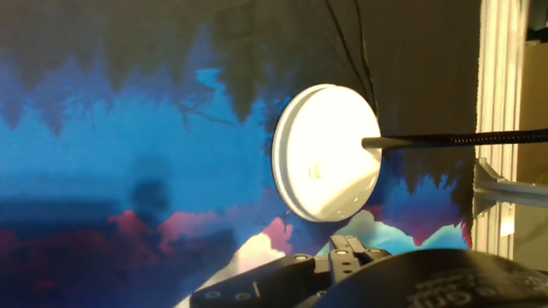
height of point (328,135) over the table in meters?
0.025

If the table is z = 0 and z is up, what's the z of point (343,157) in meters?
0.026

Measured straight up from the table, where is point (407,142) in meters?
0.082

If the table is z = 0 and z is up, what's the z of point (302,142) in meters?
0.023

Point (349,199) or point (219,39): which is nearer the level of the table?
point (219,39)

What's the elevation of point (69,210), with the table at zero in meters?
0.000

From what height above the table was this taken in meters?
0.294

